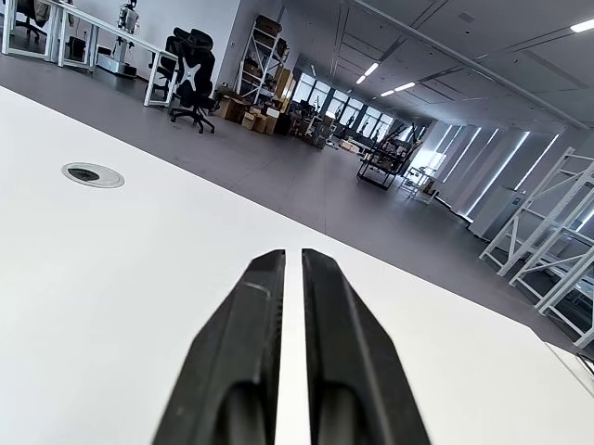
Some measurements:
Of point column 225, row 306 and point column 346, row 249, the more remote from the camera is point column 346, row 249.
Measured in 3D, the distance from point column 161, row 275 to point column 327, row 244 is 25 centimetres.
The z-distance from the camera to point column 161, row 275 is 24 centimetres.
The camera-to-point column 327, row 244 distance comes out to 44 centimetres.
